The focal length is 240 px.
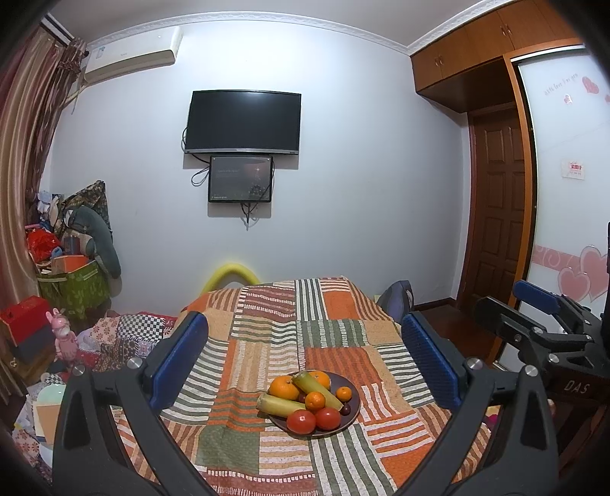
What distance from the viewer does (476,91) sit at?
1211 millimetres

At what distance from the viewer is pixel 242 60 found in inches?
48.32

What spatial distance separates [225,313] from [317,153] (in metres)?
1.22

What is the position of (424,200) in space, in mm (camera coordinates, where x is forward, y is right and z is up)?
(1797, 1012, 393)

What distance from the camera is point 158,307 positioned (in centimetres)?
140.9

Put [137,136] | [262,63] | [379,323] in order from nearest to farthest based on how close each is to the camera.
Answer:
[379,323]
[137,136]
[262,63]

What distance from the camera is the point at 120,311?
1325 millimetres

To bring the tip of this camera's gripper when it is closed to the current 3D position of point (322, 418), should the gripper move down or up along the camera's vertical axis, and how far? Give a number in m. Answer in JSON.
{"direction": "down", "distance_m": 0.264}

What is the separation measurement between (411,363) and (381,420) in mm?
227

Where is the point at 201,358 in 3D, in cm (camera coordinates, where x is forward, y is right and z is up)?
(48.9, -26.0, -27.8)

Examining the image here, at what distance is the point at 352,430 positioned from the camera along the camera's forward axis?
325 mm

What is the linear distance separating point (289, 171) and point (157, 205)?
0.91 meters

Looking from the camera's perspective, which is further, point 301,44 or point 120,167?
point 301,44

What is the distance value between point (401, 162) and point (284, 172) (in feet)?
3.06

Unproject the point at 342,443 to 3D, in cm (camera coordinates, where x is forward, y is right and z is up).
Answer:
(29.6, 6.2, -34.4)

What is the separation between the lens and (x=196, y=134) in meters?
1.22

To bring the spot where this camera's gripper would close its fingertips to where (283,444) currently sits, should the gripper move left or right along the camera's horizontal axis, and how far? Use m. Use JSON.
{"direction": "left", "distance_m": 0.038}

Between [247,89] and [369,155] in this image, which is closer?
[247,89]

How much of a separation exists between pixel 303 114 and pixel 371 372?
1.53 metres

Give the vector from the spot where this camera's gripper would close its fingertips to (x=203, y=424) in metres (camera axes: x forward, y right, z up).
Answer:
(0.178, -0.190, -0.294)

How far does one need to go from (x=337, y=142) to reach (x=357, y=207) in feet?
1.59

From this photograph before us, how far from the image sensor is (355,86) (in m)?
1.46

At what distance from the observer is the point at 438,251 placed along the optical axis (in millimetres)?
1949

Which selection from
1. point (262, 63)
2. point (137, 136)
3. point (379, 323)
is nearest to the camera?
point (379, 323)

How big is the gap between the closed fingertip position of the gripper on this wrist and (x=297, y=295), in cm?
74.6

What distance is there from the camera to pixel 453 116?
173.8cm
